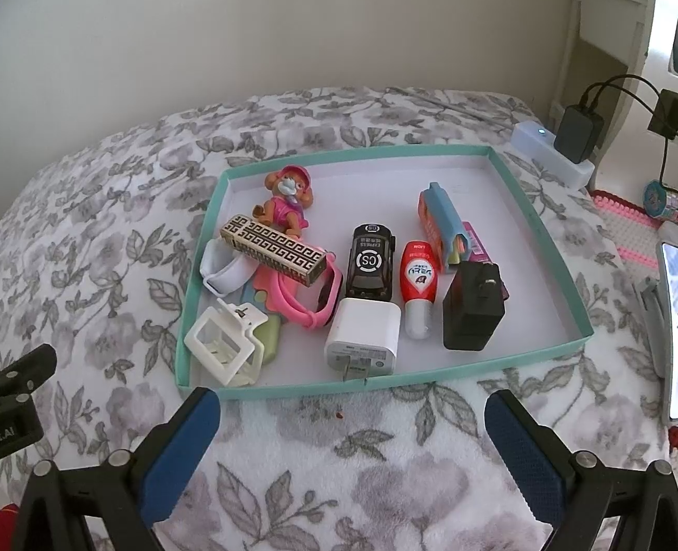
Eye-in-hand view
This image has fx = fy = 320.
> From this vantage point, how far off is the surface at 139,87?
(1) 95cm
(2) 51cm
2
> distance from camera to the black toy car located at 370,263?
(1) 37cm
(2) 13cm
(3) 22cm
3
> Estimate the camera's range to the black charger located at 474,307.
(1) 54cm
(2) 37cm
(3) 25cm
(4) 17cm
4
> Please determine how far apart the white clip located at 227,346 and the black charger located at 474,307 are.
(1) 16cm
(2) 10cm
1
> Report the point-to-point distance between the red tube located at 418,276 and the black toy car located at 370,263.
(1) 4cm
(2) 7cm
1
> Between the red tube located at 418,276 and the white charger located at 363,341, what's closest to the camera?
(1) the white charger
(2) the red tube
1
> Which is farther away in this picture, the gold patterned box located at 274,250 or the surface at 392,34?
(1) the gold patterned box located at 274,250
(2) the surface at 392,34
2
